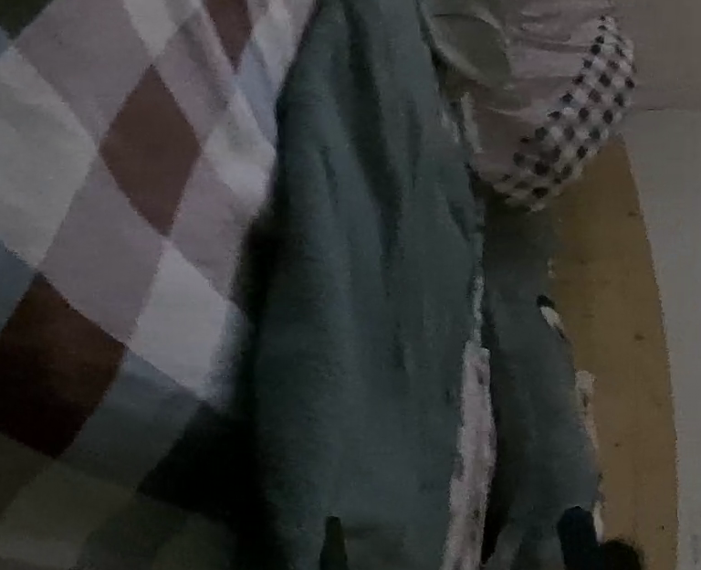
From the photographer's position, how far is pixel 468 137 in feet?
2.71

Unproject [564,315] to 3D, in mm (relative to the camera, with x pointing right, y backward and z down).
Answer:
(482, -1202, 54)

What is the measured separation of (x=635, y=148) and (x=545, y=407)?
1.04 meters

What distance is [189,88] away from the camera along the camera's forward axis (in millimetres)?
112

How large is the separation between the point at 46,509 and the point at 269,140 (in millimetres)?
108

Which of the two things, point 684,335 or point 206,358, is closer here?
point 206,358

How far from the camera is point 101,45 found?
8.6 cm

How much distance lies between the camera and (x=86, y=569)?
104 millimetres

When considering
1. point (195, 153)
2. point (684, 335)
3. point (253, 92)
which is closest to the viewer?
point (195, 153)

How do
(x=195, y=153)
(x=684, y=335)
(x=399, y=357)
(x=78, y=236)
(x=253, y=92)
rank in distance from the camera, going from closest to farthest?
1. (x=78, y=236)
2. (x=195, y=153)
3. (x=253, y=92)
4. (x=399, y=357)
5. (x=684, y=335)

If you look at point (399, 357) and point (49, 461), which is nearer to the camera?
point (49, 461)

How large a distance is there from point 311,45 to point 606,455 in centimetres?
108.4

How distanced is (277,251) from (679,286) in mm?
1350

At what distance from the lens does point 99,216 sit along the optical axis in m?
0.09

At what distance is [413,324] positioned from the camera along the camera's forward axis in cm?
23.4

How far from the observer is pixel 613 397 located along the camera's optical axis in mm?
1085

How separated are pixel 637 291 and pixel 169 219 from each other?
130.4 cm

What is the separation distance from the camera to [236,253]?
0.434ft

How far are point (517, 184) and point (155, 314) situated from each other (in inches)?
35.35

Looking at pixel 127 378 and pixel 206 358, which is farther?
pixel 206 358

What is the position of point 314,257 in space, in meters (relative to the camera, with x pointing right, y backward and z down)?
(-0.009, -0.143, -0.007)

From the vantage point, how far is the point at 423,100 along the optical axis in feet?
0.83

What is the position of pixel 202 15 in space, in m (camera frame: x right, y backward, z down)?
(-0.031, -0.115, -0.063)
